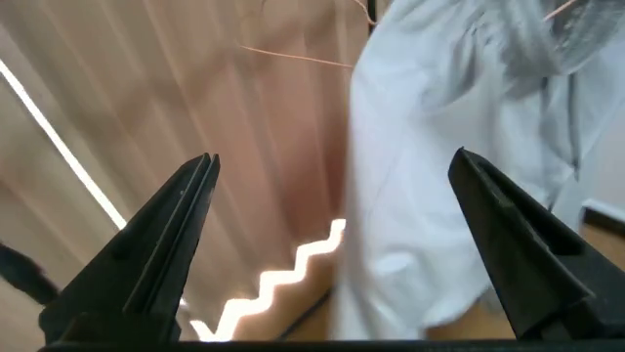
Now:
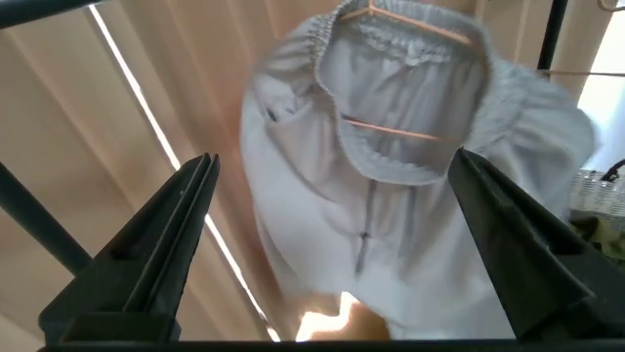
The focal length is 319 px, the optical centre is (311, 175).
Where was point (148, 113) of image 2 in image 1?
[31, 108]
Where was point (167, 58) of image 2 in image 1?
[44, 58]
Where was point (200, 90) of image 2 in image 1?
[82, 87]
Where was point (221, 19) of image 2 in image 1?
[93, 24]
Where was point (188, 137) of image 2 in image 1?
[76, 129]
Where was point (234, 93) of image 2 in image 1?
[117, 89]
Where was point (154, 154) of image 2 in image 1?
[42, 146]
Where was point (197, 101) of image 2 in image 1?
[80, 96]
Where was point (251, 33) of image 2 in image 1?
[125, 37]
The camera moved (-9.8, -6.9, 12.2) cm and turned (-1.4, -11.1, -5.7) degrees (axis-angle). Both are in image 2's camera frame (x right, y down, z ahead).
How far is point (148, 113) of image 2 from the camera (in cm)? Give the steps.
In image 1: (31, 108)
Lens distortion: small
With the camera's turn undone = (31, 108) rotated by (1.4, 11.1, 5.7) degrees = (131, 88)
Shift in y = 88 − 113 = -25 px
Pixels from centre = 88 − 175 = -87 px
Depth = (focal length × move down − pixels from centre × move ahead) / shift = (319 × (-6.9) − (-87) × 12.2) / (-25) = (-2201.1 − (-1061.4)) / (-25) = -1139.7 / (-25) = 45.6 cm
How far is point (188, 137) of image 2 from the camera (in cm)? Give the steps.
In image 1: (76, 129)
Lens distortion: small
With the camera's turn undone = (76, 129) rotated by (1.4, 11.1, 5.7) degrees = (165, 109)
Shift in y = 109 − 137 = -28 px
Pixels from centre = 109 − 175 = -66 px
Depth = (focal length × move down − pixels from centre × move ahead) / shift = (319 × (-6.9) − (-66) × 12.2) / (-28) = (-2201.1 − (-805.2)) / (-28) = -1395.9 / (-28) = 49.9 cm
